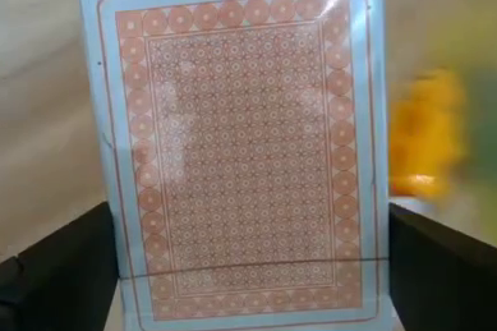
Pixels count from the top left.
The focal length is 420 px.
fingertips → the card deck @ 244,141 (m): 0.030
